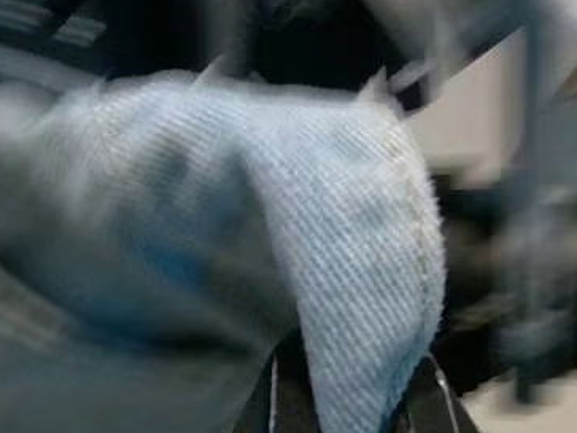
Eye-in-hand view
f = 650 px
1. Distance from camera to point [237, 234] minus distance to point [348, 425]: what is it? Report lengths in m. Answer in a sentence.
The additional distance from the camera to point [237, 234], beyond point [348, 425], is 0.021 m.
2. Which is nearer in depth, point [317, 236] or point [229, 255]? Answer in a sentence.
Between point [229, 255] and point [317, 236], the nearer to the camera turns out to be point [317, 236].
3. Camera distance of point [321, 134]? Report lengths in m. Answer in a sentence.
As far as I can tell, point [321, 134] is 0.081 m from the camera.
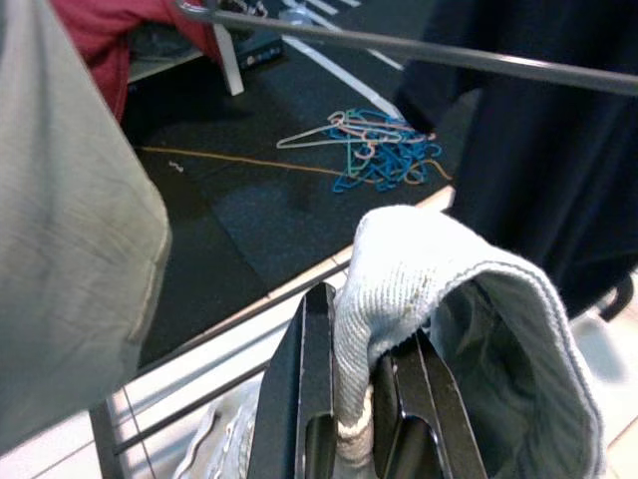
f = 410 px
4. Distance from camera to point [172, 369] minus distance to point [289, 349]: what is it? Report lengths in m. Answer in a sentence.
The additional distance from the camera to point [172, 369], beyond point [289, 349], is 0.796 m.
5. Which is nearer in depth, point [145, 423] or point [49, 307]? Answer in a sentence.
Between point [49, 307] and point [145, 423], the nearer to the camera turns out to be point [49, 307].
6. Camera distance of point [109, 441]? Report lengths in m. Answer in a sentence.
As far as I can tell, point [109, 441] is 0.680 m from the camera.
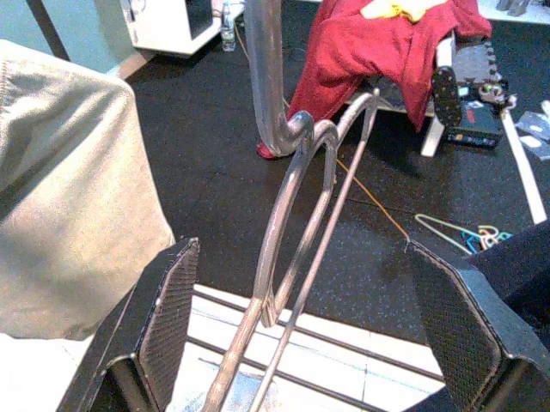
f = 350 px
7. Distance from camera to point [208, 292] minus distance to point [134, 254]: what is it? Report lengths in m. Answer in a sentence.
The additional distance from the camera to point [208, 292], beyond point [134, 254], is 0.666 m.
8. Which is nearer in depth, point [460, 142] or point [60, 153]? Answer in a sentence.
Between point [60, 153] and point [460, 142], the nearer to the camera turns out to be point [60, 153].
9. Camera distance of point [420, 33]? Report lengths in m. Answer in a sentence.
As far as I can tell, point [420, 33] is 1.101 m from the camera.
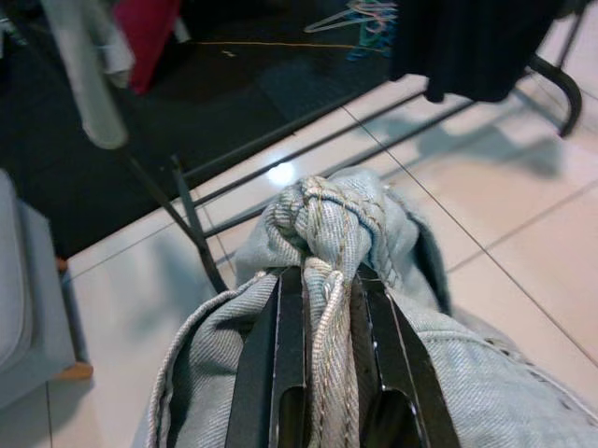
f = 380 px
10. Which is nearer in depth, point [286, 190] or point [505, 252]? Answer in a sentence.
Between point [505, 252] and point [286, 190], the nearer to the camera turns out to be point [286, 190].
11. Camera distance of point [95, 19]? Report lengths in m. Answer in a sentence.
As far as I can tell, point [95, 19] is 0.430 m from the camera.
